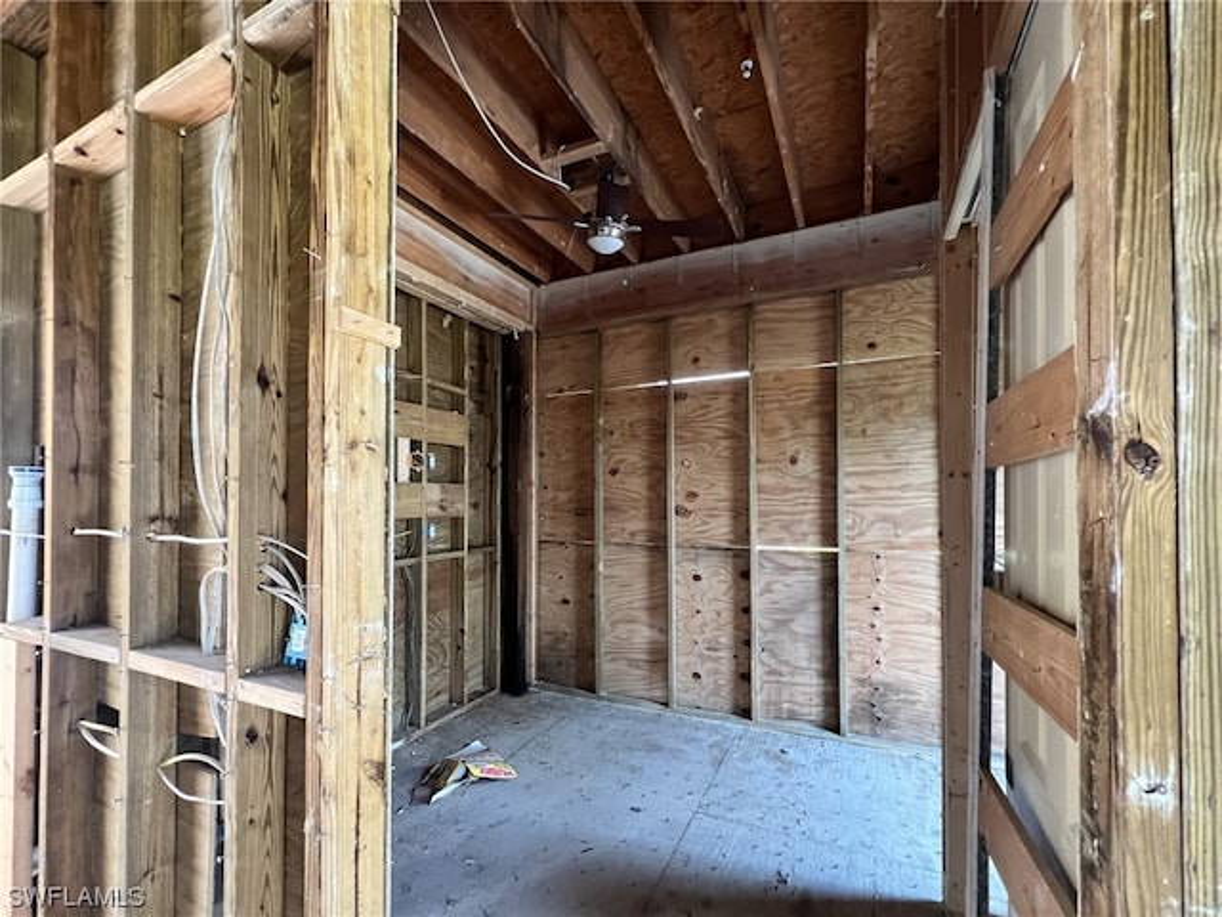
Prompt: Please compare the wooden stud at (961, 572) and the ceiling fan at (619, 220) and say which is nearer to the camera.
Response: The nearer one is the wooden stud.

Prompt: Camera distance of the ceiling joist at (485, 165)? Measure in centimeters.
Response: The camera is 299.6 cm from the ceiling joist at (485, 165).

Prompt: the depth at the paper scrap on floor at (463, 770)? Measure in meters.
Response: The paper scrap on floor at (463, 770) sits about 2.998 m away.

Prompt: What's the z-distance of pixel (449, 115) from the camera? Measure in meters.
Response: 2.746 m, roughly.

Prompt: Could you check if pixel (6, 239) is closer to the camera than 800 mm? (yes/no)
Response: no

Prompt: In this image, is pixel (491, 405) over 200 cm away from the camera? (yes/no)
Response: yes

